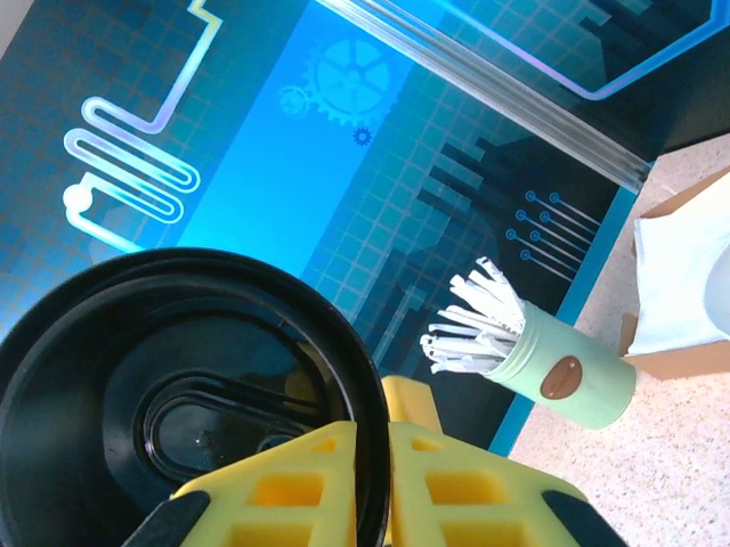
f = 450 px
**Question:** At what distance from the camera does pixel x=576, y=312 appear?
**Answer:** 28.1 in

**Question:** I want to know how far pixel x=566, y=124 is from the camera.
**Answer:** 28.8 in

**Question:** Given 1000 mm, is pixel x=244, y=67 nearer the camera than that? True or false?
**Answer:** true

